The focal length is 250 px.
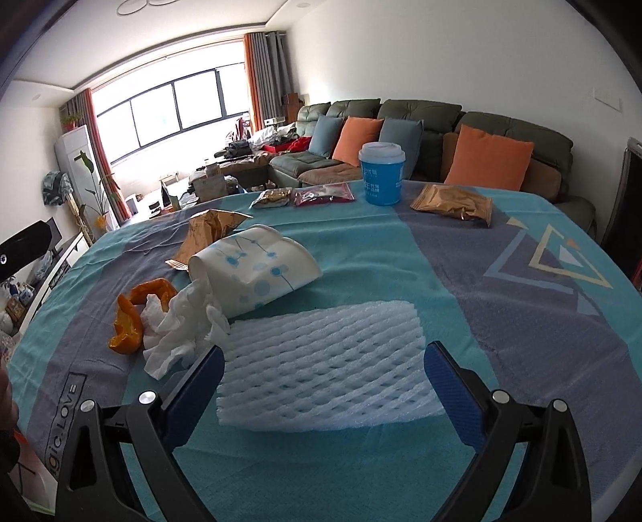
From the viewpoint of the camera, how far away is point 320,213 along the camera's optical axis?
0.30m

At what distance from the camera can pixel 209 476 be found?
0.09 m

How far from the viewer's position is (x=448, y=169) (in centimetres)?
114.7

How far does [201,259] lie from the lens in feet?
0.50

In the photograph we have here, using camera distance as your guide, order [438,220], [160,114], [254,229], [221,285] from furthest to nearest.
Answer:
1. [160,114]
2. [438,220]
3. [254,229]
4. [221,285]

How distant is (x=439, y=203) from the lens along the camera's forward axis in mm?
272

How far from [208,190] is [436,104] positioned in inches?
56.42

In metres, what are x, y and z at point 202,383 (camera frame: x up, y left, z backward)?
(-0.041, 0.047, -0.082)

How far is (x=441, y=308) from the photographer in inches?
6.31

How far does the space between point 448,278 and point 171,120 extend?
5398 millimetres

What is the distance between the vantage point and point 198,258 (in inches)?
6.03

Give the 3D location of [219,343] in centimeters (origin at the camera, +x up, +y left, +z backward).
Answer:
(-3.8, 6.1, -13.1)

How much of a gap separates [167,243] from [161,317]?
0.18 m

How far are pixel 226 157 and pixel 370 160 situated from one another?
9.478 ft

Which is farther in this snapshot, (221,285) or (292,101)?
(292,101)

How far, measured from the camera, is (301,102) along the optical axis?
9.391 ft

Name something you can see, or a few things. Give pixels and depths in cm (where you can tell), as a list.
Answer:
- brown packet [454,205]: 26.5 cm
- white foam net [325,370]
- blue lidded cup [380,173]: 27.5 cm

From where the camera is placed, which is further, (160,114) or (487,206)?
(160,114)
